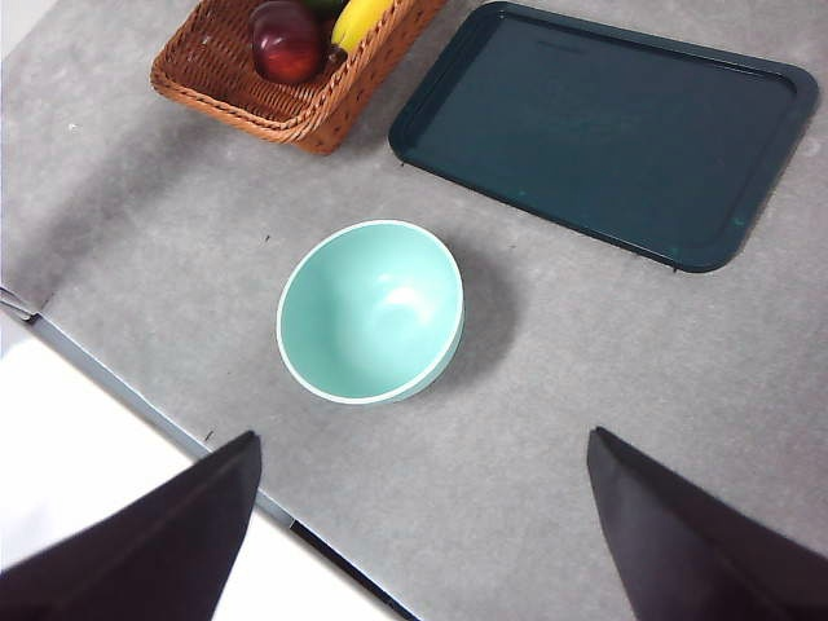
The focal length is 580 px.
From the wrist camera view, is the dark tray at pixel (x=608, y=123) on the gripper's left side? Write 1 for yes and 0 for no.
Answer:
0
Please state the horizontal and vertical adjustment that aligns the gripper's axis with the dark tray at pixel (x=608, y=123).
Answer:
12.9cm to the right / 4.5cm up
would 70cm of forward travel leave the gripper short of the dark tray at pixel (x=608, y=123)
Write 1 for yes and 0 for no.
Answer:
0
